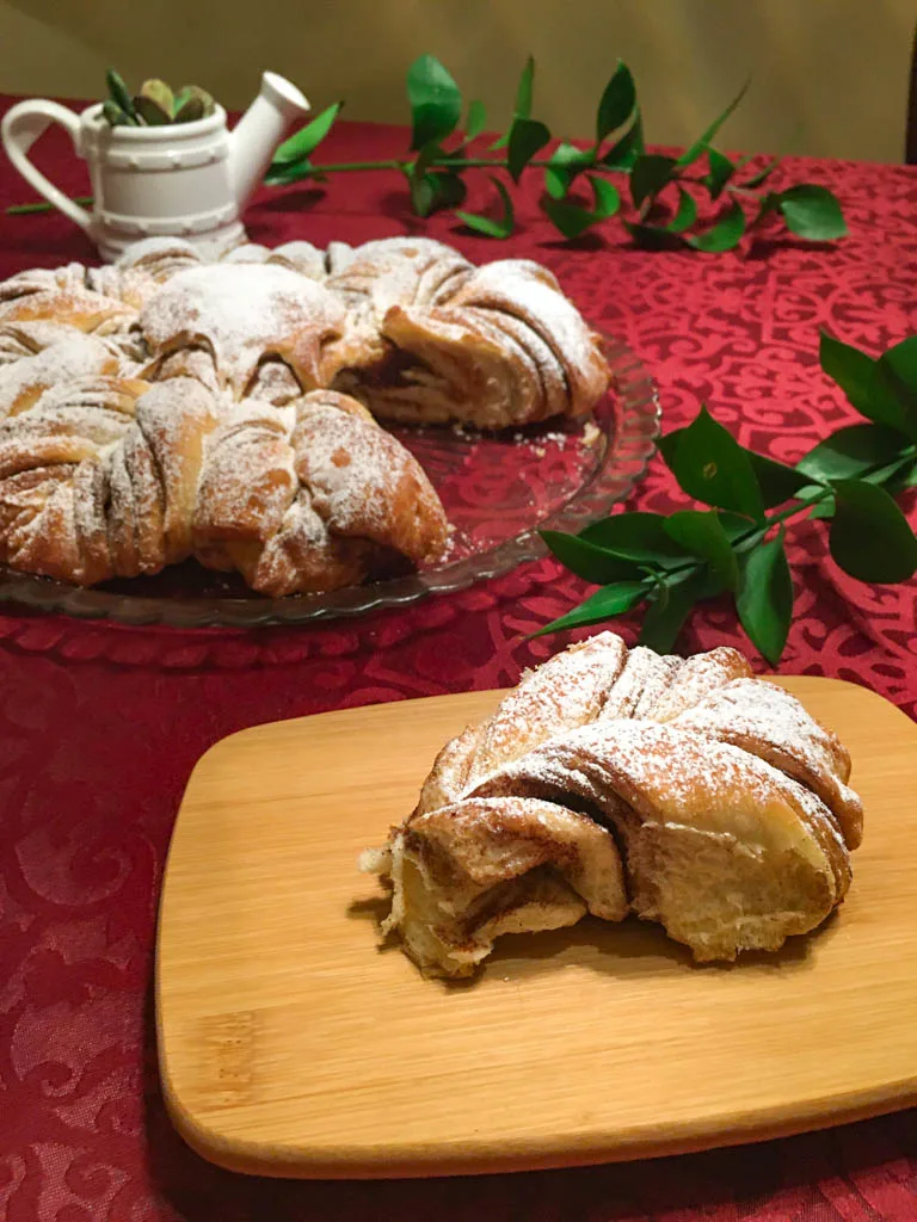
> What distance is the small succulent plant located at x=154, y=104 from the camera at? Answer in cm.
77.1 cm
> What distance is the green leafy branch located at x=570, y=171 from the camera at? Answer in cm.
90.4 cm
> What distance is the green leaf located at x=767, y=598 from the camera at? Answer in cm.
58.0 cm
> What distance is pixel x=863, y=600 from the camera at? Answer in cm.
63.0 cm
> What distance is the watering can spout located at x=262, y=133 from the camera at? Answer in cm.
80.2 cm
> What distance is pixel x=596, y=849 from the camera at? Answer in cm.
48.3 cm
